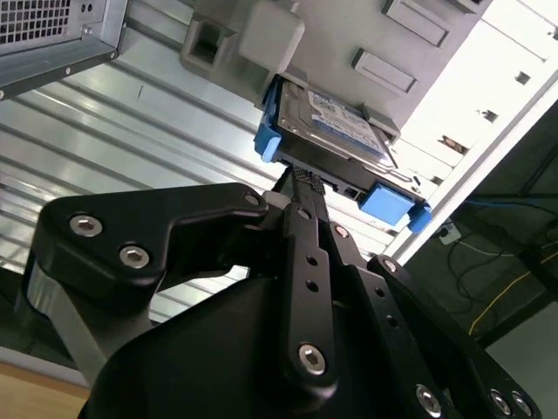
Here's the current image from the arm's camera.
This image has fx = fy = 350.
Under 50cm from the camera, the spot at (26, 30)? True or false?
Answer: True
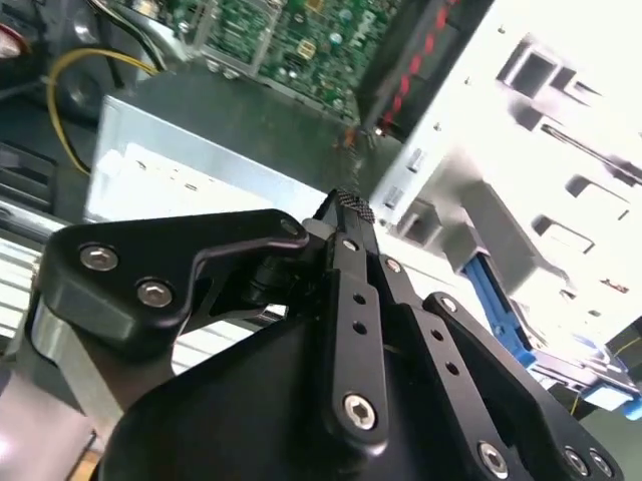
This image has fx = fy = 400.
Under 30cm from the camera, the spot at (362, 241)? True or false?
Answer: True
